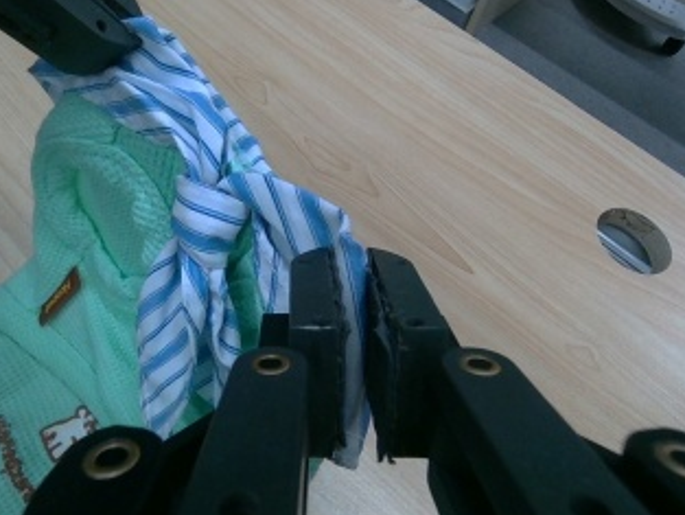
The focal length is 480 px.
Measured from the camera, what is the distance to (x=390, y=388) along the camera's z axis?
7.7cm

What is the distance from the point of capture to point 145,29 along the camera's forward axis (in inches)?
4.91

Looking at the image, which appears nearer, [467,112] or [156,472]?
[156,472]

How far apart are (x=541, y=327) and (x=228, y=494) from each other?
0.833 ft

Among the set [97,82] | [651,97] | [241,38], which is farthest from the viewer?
[651,97]

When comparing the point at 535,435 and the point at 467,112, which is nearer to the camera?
the point at 535,435

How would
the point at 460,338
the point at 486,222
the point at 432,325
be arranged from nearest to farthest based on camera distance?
the point at 432,325
the point at 460,338
the point at 486,222

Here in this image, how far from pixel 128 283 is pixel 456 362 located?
0.133 meters

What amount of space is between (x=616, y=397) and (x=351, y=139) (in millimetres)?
211

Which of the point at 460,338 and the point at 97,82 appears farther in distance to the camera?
the point at 460,338

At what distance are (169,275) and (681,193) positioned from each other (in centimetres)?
36.7

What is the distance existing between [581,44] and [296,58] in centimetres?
136.2

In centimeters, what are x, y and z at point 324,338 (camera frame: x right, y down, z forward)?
(-0.3, 1.3, 7.5)

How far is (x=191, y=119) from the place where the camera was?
108mm

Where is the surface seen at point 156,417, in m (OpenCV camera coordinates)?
(-0.044, 0.038, 0.109)

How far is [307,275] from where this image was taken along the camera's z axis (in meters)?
0.086

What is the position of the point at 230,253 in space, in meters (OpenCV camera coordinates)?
(-0.025, -0.001, 0.105)

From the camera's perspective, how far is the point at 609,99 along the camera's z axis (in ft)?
4.271

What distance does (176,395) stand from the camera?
106 mm

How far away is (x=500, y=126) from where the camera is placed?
0.347m

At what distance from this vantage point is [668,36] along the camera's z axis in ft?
4.664

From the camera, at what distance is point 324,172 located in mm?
295

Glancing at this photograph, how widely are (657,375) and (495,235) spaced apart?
0.371 feet
